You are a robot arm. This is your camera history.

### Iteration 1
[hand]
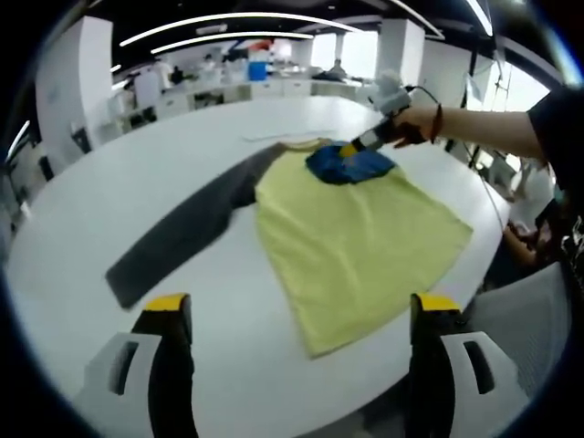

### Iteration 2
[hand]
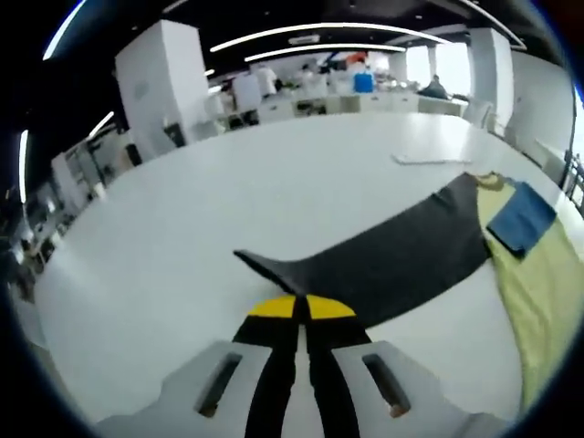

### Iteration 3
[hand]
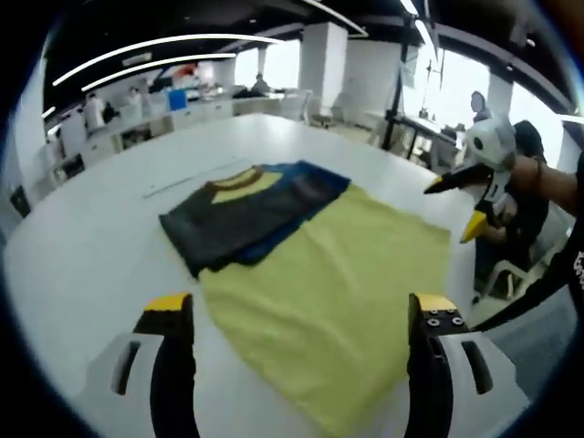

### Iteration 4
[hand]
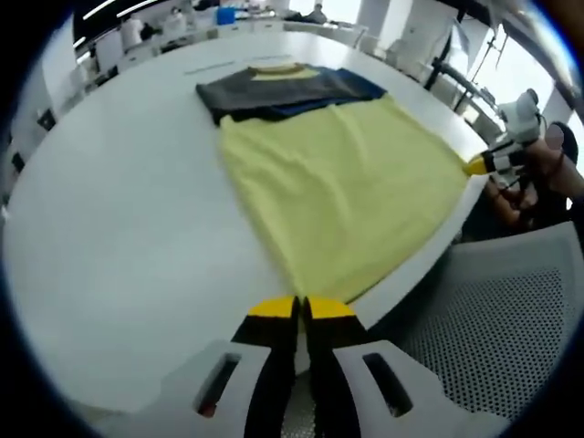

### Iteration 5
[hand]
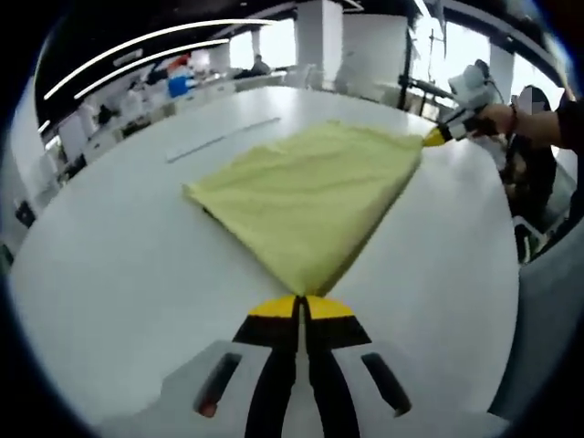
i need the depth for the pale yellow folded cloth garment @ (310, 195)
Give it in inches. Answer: 7.9 inches.
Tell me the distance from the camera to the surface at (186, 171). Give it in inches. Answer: 10.6 inches.
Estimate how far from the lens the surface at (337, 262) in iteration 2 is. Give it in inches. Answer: 8.0 inches.
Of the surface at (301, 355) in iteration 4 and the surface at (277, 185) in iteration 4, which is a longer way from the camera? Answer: The surface at (277, 185) in iteration 4.
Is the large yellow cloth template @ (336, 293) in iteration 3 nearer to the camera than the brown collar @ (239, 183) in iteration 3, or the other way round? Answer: The large yellow cloth template.
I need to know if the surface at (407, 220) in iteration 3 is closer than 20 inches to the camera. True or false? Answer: True.
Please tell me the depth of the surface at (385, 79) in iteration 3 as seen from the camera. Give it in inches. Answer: 136.7 inches.
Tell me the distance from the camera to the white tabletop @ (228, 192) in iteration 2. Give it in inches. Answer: 14.8 inches.
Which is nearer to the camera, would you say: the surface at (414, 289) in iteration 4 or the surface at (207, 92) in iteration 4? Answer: The surface at (414, 289) in iteration 4.
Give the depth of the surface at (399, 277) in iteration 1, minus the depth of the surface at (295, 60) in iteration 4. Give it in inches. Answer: -6.7 inches.
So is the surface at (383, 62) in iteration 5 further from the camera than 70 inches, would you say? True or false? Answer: True.
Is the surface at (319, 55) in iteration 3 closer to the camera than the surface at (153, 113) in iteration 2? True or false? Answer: False.
